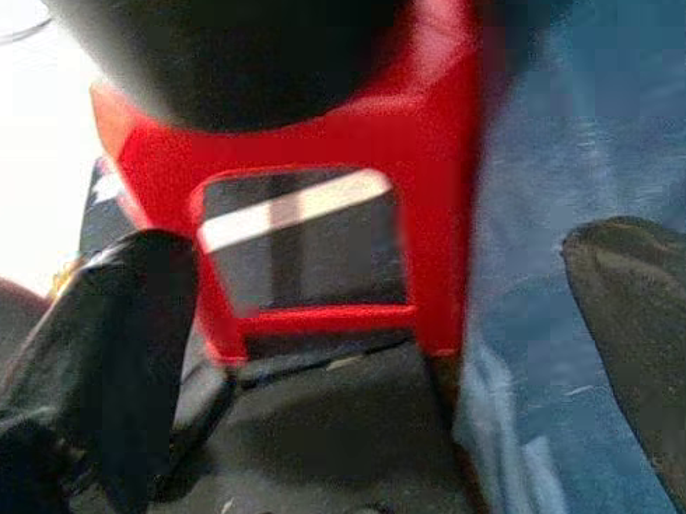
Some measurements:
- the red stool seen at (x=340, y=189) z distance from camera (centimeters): 83.8
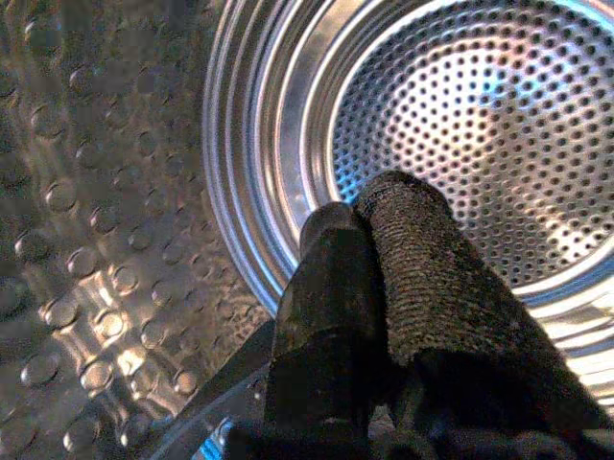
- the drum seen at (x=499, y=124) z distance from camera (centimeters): 40.4
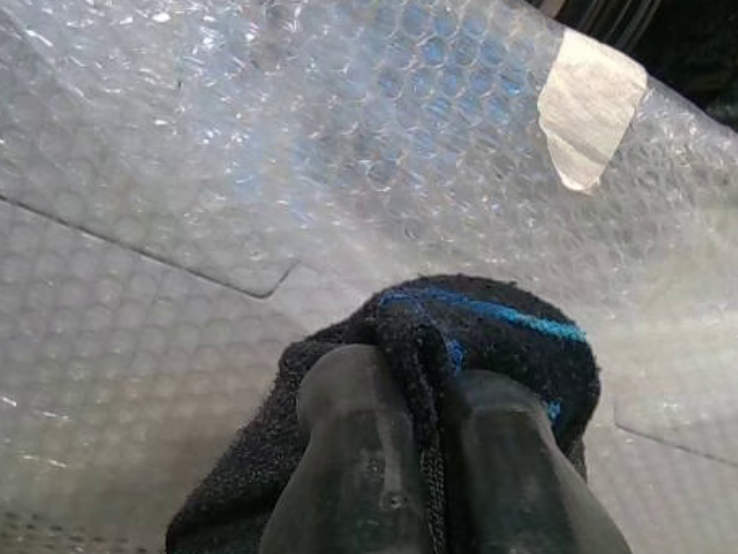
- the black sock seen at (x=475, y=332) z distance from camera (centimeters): 9.5
